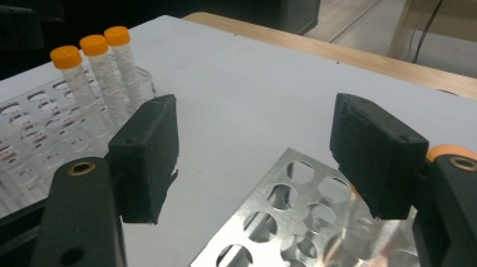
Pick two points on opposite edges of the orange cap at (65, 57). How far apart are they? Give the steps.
Real size ≈ 1.9 cm
Opposite edges: (62, 47), (69, 68)
Size in the image = √((69 - 62)² + (68 - 47)²) = 22 px
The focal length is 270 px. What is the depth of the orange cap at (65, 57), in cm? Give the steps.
Distance from the camera = focal length × real size / size in the image = 270 × 1.9 / 22 = 23.3 cm
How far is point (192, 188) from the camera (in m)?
0.26
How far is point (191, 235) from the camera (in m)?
0.22
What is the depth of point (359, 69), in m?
0.41
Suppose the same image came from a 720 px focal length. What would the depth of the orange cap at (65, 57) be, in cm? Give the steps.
Distance from the camera = focal length × real size / size in the image = 720 × 1.9 / 22 = 62.2 cm
